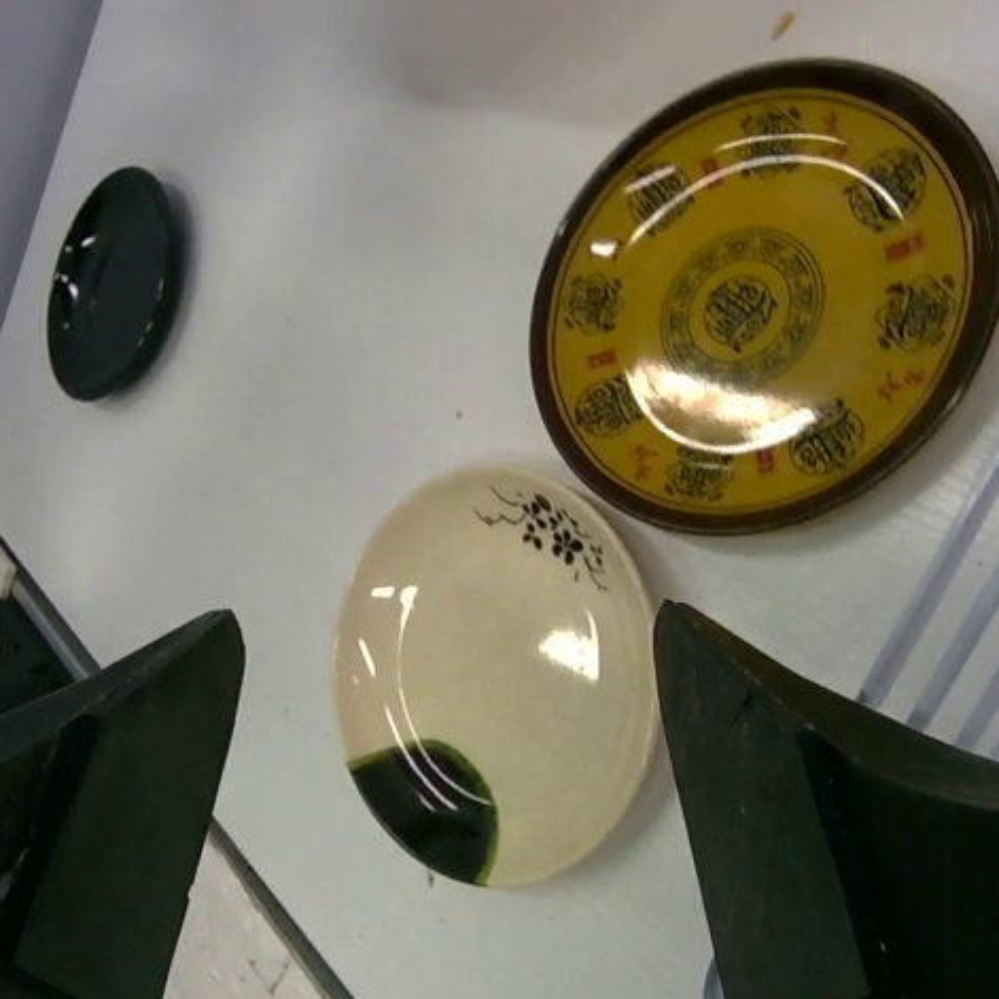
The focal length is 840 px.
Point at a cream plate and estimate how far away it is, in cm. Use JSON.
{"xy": [495, 635], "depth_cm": 32.0}
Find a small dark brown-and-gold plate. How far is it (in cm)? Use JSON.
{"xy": [773, 285], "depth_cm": 26.6}
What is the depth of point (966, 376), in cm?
21.7
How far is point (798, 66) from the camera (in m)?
0.26
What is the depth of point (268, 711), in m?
0.40
